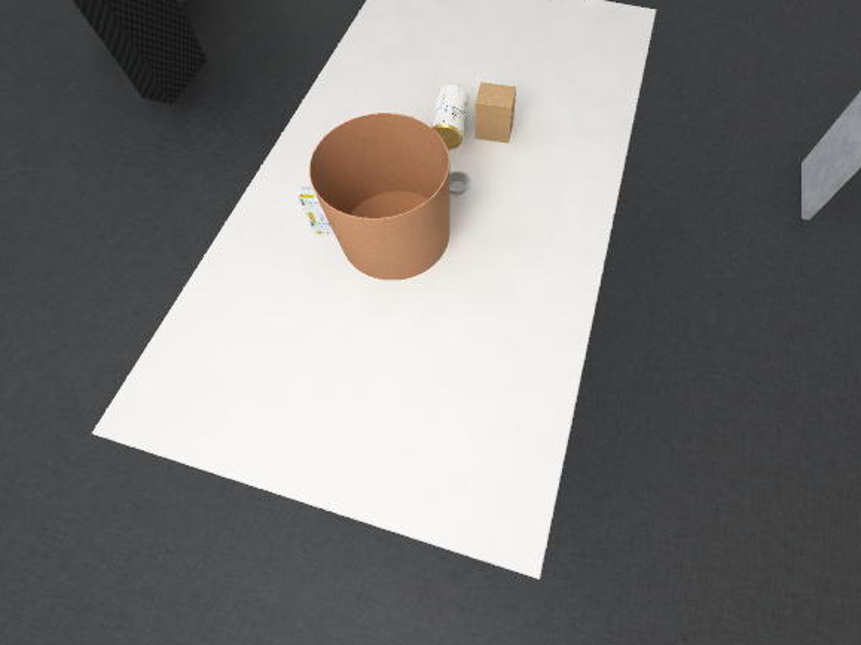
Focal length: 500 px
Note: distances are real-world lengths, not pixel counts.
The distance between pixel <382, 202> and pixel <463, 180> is 16.3 cm.
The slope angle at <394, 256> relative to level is 88°.
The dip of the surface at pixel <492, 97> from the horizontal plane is 2°.
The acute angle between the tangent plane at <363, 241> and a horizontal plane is 88°.
